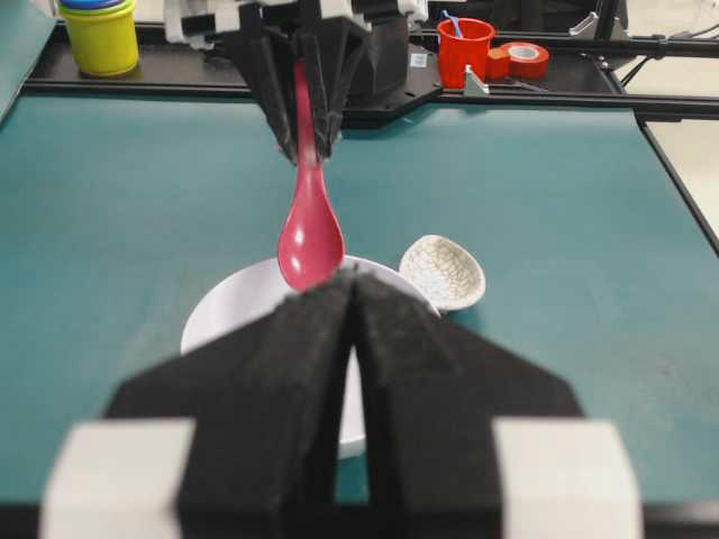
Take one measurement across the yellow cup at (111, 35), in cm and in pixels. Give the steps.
Physical size ≈ 7.0 cm
Edges: (70, 40), (136, 33)
Size in pixels = √((136 - 70)² + (40 - 33)²) = 66 px
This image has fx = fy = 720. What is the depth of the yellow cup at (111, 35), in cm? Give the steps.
Distance from the camera = focal length · physical size / size in pixels = 720 · 7.0 / 66 = 76.4 cm
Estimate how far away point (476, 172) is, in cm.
66.1
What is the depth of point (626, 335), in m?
0.501
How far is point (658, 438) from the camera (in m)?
0.433
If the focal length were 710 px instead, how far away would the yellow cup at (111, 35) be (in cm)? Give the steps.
Distance from the camera = focal length · physical size / size in pixels = 710 · 7.0 / 66 = 75.3 cm
